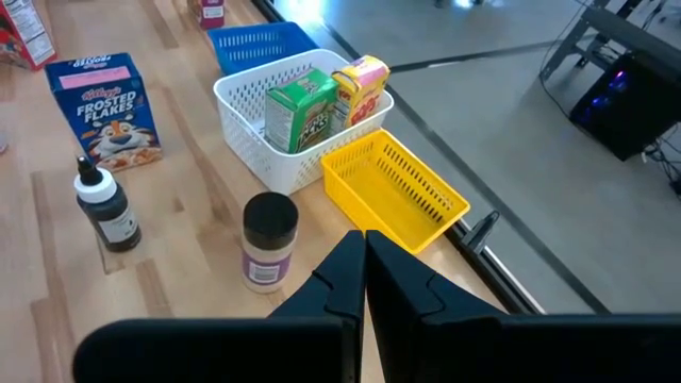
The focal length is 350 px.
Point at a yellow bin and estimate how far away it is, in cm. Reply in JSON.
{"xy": [384, 187], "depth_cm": 46.5}
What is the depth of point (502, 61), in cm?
260.3
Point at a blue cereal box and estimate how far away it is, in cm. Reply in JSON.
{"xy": [96, 83], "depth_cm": 31.3}
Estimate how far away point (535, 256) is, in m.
1.507
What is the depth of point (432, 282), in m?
0.071
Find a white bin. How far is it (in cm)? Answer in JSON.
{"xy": [287, 171], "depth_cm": 38.0}
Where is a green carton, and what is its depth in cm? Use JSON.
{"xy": [301, 100], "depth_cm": 34.5}
